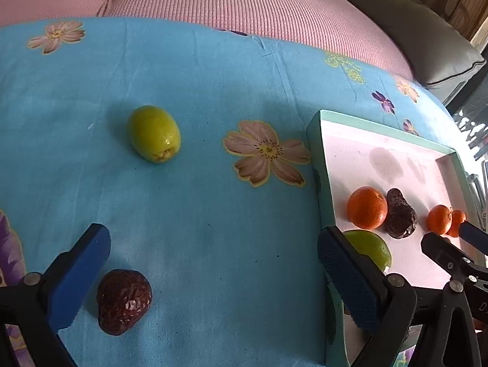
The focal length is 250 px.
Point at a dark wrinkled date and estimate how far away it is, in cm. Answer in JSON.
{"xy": [124, 300], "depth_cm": 11.0}
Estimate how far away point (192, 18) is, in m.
0.359
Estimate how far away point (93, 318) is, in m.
0.121
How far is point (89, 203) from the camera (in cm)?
16.6
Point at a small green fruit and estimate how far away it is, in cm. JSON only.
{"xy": [154, 132], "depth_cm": 18.0}
